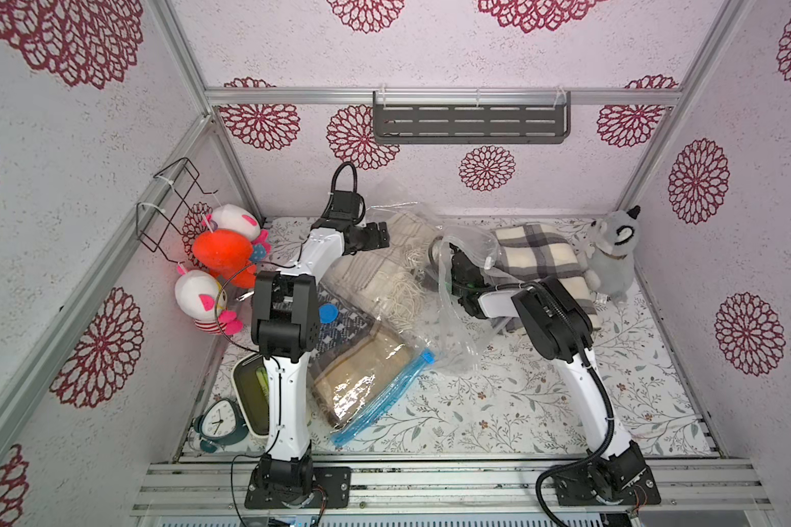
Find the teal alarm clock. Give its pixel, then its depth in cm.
(224, 423), 79.6 cm
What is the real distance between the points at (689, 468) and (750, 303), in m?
0.366
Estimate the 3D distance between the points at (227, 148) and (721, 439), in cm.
141.6
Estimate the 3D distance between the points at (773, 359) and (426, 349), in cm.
69.3
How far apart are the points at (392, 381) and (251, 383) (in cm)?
31.0
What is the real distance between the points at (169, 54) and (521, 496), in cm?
119.9
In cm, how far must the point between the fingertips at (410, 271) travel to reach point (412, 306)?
11.3
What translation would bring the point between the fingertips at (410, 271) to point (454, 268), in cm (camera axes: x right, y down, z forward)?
11.0, -1.3, -15.8
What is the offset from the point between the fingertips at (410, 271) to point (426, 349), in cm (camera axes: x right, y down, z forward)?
4.2, 17.9, -16.5
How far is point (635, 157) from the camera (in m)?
1.112
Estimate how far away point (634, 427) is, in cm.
83.2
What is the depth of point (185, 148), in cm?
86.9
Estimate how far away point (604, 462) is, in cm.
66.3
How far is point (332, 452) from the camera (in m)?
0.809
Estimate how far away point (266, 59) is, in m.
0.889
